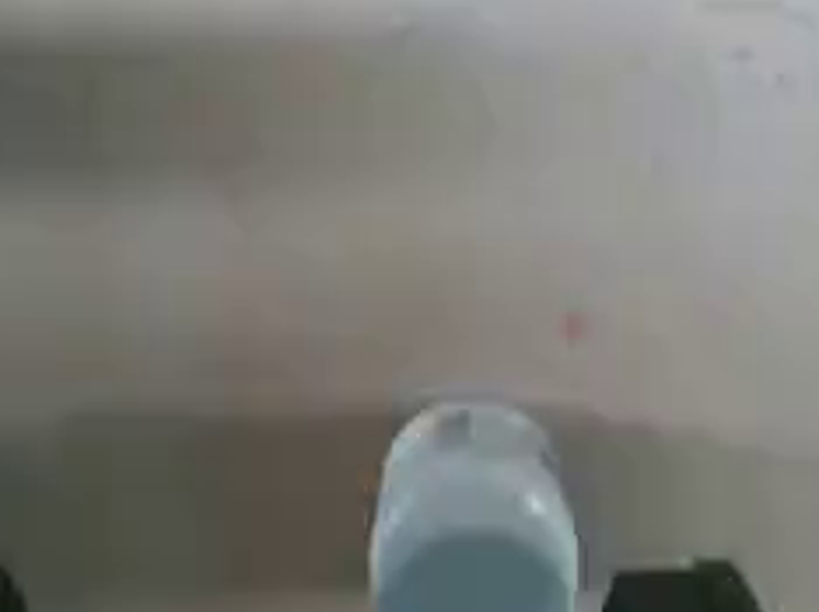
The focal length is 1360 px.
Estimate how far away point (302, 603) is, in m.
0.25
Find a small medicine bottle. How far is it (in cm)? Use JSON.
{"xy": [474, 568], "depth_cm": 18.7}
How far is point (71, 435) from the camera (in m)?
0.25
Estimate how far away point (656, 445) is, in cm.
24.3
